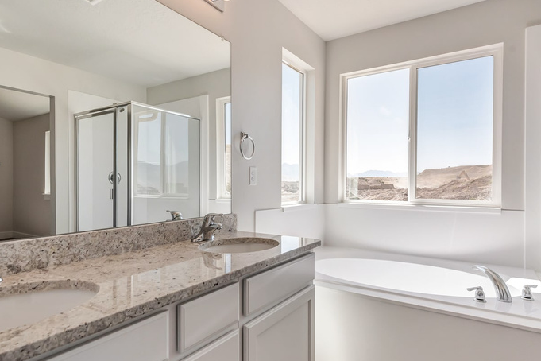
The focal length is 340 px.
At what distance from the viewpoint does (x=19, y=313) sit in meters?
0.85

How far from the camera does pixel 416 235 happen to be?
2758 mm

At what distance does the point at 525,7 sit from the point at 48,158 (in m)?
3.04

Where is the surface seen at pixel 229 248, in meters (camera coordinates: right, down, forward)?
(-0.21, 0.35, 1.71)

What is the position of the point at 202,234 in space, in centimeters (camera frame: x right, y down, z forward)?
(-35, 27, 167)

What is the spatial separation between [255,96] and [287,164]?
797 millimetres

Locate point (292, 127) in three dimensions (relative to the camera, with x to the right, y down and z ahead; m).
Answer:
(0.18, -0.46, 2.92)

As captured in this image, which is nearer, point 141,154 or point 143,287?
point 143,287

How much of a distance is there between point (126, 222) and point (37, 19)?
79cm

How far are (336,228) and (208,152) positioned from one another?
170 cm

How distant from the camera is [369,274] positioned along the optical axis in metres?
2.72

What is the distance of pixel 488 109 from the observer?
103 inches

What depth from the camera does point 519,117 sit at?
2.44 meters

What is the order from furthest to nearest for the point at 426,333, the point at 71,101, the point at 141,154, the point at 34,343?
the point at 426,333, the point at 141,154, the point at 71,101, the point at 34,343

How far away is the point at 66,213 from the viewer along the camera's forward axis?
115cm

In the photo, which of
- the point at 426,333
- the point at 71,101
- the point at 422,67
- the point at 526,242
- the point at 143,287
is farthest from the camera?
the point at 422,67

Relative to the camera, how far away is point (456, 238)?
8.60 ft

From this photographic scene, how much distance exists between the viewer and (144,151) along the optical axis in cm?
149

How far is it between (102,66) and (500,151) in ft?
8.64

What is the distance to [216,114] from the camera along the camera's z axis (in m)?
1.86

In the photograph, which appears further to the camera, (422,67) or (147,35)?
(422,67)

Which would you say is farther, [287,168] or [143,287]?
[287,168]

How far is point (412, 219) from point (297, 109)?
1.33 meters
